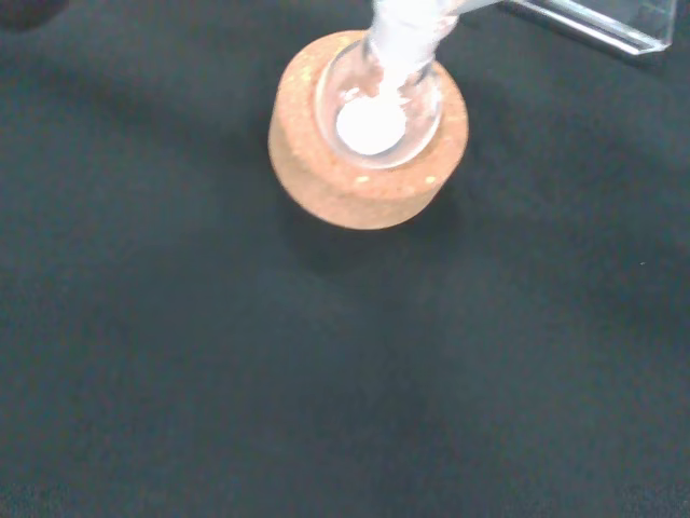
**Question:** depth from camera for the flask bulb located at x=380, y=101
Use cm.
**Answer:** I'd estimate 24.7 centimetres.

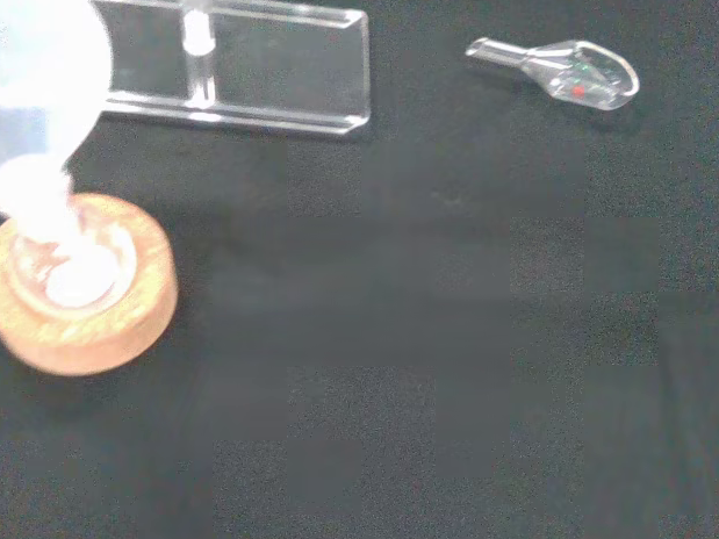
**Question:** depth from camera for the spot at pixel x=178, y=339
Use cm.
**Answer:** I'd estimate 33.2 centimetres.

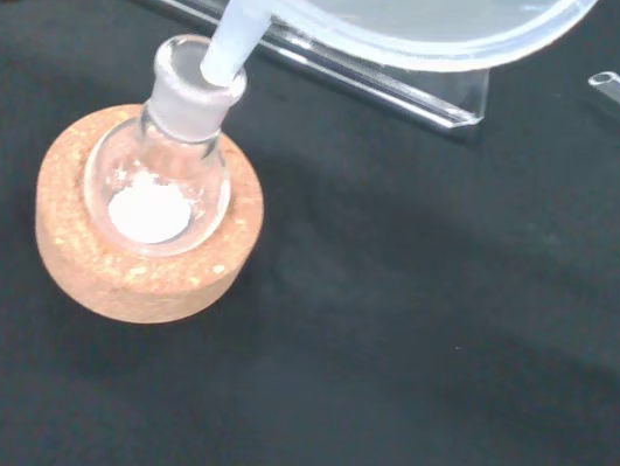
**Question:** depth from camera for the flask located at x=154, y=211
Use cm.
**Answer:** I'd estimate 24.6 centimetres.

